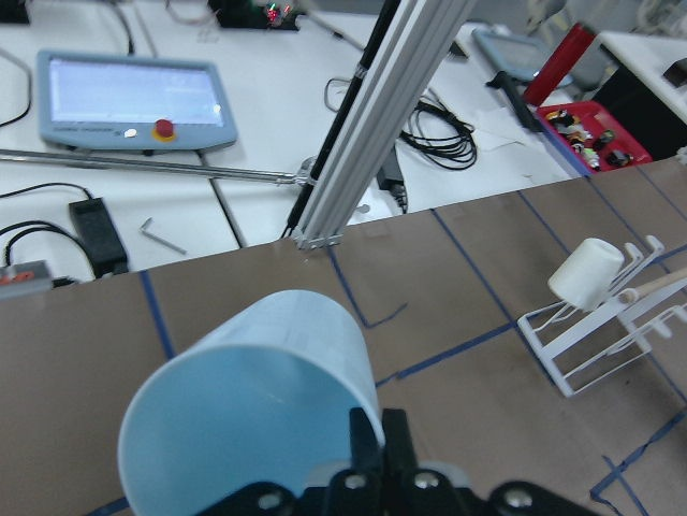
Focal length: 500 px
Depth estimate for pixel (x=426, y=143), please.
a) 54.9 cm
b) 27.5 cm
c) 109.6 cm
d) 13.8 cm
c
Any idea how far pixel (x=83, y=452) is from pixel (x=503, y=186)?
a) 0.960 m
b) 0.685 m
a
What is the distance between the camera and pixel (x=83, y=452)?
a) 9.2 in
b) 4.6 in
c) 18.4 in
c
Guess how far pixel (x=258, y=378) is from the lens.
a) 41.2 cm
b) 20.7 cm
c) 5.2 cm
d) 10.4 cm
b
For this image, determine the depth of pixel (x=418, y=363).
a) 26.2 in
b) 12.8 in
a
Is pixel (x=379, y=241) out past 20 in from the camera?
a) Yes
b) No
a
